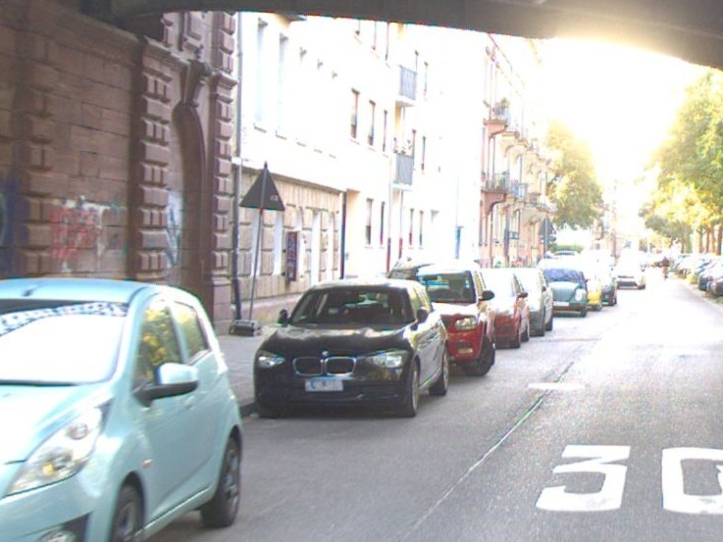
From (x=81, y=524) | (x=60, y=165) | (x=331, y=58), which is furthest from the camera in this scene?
(x=331, y=58)

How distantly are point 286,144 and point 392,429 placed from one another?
18.6m

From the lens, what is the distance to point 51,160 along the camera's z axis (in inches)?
806

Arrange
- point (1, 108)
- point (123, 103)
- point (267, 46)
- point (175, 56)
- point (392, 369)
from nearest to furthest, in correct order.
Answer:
point (392, 369)
point (1, 108)
point (123, 103)
point (175, 56)
point (267, 46)

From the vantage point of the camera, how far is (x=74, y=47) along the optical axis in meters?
21.4

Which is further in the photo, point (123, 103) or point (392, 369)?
point (123, 103)

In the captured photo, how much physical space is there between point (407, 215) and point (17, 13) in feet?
121

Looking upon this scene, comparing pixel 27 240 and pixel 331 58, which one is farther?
pixel 331 58

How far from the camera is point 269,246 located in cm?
3268

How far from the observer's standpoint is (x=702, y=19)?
24600 mm

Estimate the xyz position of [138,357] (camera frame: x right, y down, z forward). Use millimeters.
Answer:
(-1142, 428, 8539)

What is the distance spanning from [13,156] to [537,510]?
1081cm

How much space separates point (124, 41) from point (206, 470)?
46.6 feet

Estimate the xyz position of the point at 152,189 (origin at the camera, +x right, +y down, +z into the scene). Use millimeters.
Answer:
(-3064, -1158, 24378)

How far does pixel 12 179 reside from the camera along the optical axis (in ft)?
65.0

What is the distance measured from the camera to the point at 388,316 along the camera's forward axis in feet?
66.6

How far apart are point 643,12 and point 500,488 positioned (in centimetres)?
1379

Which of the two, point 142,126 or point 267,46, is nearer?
point 142,126

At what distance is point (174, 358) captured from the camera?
9296 millimetres

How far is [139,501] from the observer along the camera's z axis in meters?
8.11

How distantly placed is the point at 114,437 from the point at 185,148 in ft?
66.0

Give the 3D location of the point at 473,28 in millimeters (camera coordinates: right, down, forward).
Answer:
(1869, -3877, 26664)

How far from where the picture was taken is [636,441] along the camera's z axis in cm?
1506
